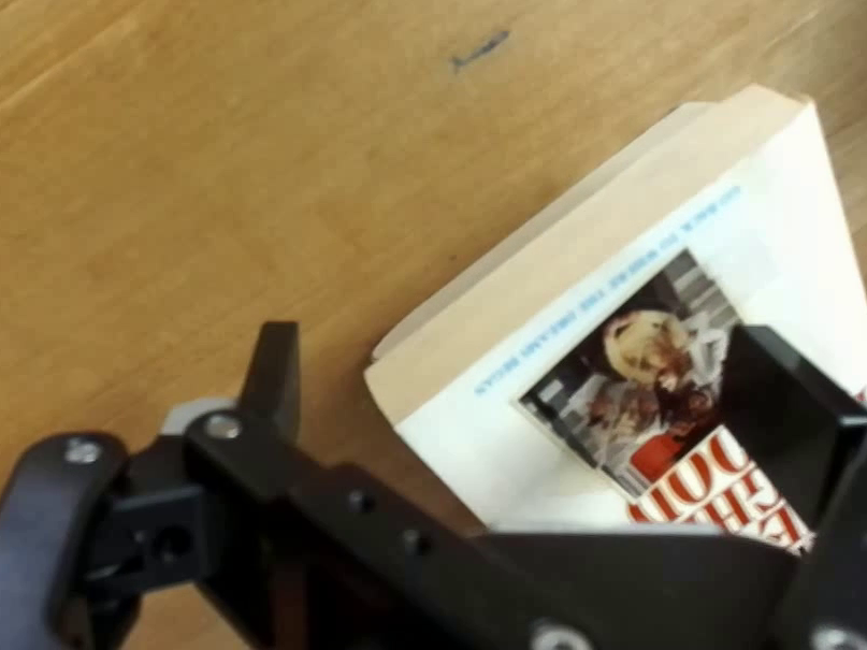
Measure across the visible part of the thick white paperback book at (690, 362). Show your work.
Real span ≈ 10.3 cm
Edges: (485, 523), (850, 238)
Span in the image = √((850 − 485)² + (523 − 238)²) = 463 px
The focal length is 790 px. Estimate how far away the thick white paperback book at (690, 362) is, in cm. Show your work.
Depth = focal length × real span / span in the image = 790 × 10.3 / 463 = 17.6 cm
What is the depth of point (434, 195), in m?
0.191
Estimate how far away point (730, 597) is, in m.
0.086
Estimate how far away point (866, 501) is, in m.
0.092
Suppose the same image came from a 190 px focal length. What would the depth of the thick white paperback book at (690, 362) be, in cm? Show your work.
Depth = focal length × real span / span in the image = 190 × 10.3 / 463 = 4.2 cm
